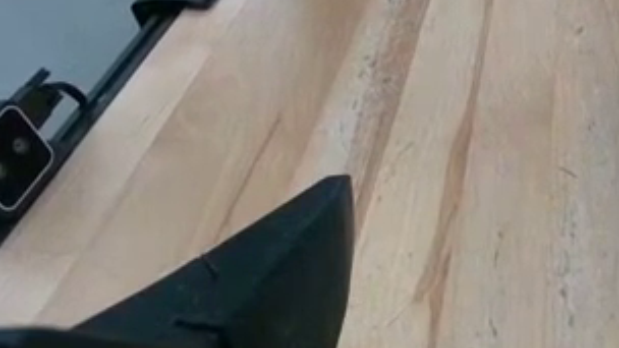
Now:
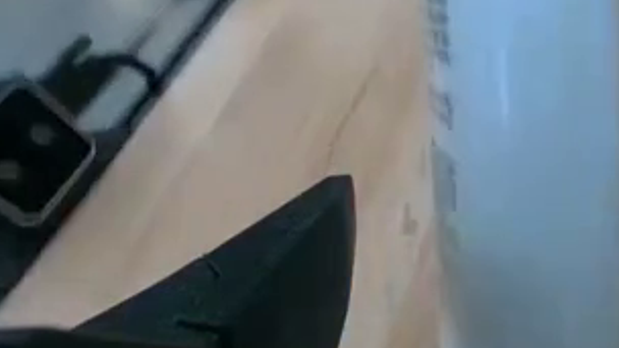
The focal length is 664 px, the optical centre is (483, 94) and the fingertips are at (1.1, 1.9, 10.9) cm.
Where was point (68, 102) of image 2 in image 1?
[33, 119]
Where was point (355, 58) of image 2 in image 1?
[262, 109]
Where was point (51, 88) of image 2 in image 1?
[23, 108]
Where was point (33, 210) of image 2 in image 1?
[9, 201]
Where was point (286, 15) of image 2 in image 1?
[202, 67]
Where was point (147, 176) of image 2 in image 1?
[95, 180]
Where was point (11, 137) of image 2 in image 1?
[1, 146]
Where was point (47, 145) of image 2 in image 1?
[23, 153]
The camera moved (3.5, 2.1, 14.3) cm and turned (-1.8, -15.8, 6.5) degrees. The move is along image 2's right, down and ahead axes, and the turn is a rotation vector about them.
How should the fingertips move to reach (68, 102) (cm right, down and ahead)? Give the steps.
Same point in image 1: (33, 119)
Lens distortion: small
With the camera's turn undone = (33, 119) rotated by (1.8, 15.8, -6.5) degrees = (267, 131)
Shift in x = 267 - 68 = 199 px
Pixels from centre = 267 - 483 = -216 px
Depth = (focal length · move right - pixels from centre · move ahead) / shift = (664 · 3.5 - (-216) · 14.3) / 199 = (2324 - (-3088.8)) / 199 = 5412.8 / 199 = 27.2 cm
Right of the camera ≈ -17.2 cm
Down from the camera ≈ 0.3 cm
From the fingertips = (right, down, depth) - fingertips = (-17.2, 0.3, 27.2) - (1.1, 1.9, 10.9) = (-18.3, -1.6, 16.3) cm
Would closing now pinch that exact spot? no
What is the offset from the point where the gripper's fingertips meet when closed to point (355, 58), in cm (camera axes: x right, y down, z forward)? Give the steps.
Same point in image 1: (262, 109)
Lens distortion: small
With the camera's turn undone = (262, 109) rotated by (1.8, 15.8, -6.5) degrees = (454, 101)
Shift in x = 454 - 355 = 99 px
Pixels from centre = 454 - 483 = -29 px
Depth = (focal length · move right - pixels from centre · move ahead) / shift = (664 · 3.5 - (-29) · 14.3) / 99 = (2324 - (-414.7)) / 99 = 2738.7 / 99 = 27.7 cm
Right of the camera = (x - centre x) · depth / focal length = (355 - 483) · 27.7 / 664 = -5.3 cm
Down from the camera = (y - centre y) · depth / focal length = (58 - 94) · 27.7 / 664 = -1.5 cm
From the fingertips = (right, down, depth) - fingertips = (-5.3, -1.5, 27.7) - (1.1, 1.9, 10.9) = (-6.4, -3.4, 16.8) cm
Would closing now pinch that exact spot? no
